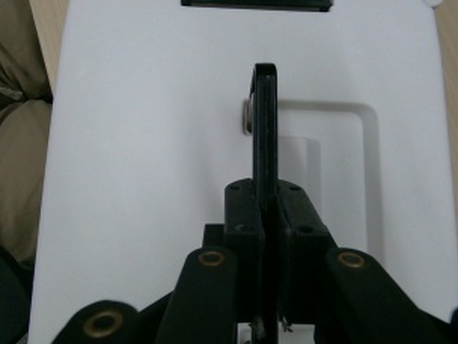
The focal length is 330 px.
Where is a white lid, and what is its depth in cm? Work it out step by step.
Position in the image: (137, 151)
Edge pixels: (45, 181), (448, 150)
Span in the image = √((448 - 45)² + (181 - 150)²) = 404 px
Physical span ≈ 16.1 cm
Distance from the camera = focal length × physical span / span in the image = 330 × 16.1 / 404 = 13.2 cm
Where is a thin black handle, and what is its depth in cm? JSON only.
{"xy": [264, 127], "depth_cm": 9.5}
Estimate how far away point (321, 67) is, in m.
0.136
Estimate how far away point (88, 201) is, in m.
0.121
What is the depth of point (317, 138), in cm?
13.6
